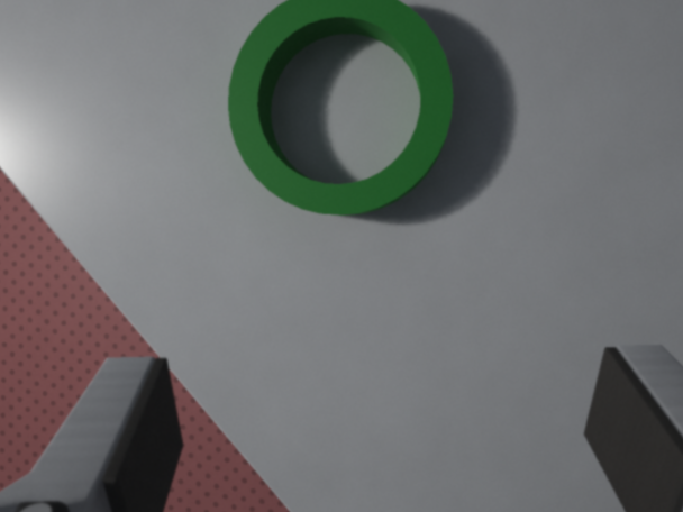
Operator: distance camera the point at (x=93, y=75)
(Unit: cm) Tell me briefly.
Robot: 30.2 centimeters from the camera.
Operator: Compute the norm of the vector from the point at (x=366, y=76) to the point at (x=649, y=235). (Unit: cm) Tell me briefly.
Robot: About 15.6 centimeters.
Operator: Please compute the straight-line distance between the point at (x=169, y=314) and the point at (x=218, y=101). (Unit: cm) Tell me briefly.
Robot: About 11.6 centimeters apart.
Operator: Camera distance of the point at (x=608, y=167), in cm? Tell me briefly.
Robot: Close to 26.7 centimeters.
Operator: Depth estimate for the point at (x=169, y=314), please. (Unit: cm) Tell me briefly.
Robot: Roughly 30.4 centimeters from the viewpoint.
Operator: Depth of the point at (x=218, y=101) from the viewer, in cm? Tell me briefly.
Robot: It's about 29.3 centimeters away.
